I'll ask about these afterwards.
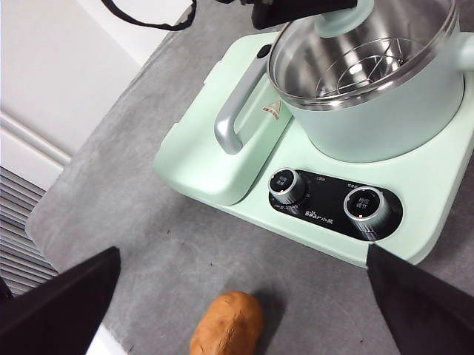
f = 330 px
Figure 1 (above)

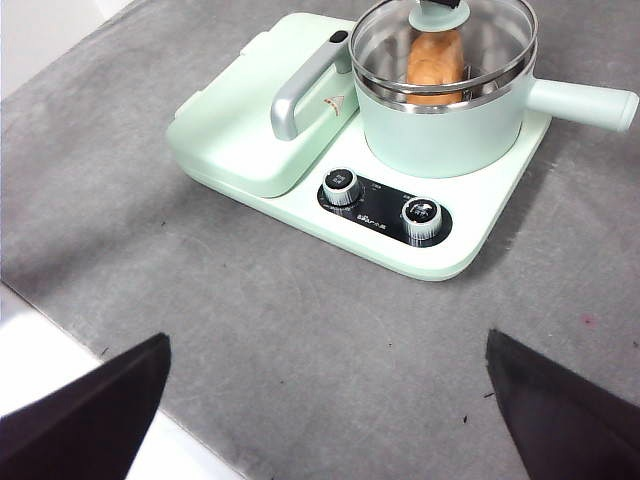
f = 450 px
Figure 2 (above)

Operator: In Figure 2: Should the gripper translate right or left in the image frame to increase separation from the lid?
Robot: left
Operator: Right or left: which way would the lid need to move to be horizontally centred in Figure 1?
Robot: left
